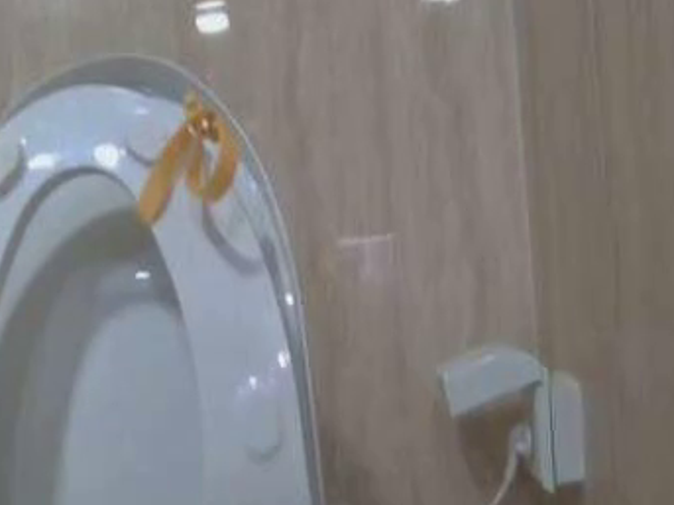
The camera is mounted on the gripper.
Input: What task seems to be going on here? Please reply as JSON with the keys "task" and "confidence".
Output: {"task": "raising or lowering a toilet seat", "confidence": "low"}
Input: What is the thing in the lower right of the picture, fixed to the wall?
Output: It's a white electrical outlet with its cover flipped open and a white cord plugged in.
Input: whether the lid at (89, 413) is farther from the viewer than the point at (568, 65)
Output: No.
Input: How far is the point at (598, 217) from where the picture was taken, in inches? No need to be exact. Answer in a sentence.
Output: The camera's distance to the point at (598, 217) comes out to 28 in.
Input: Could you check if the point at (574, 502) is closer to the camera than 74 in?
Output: Yes.
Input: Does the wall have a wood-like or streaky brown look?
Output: Yes, it does.
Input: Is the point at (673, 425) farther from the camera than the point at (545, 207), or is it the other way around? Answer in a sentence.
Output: Out of the point at (673, 425) and the point at (545, 207), the one further from the camera is the point at (545, 207).
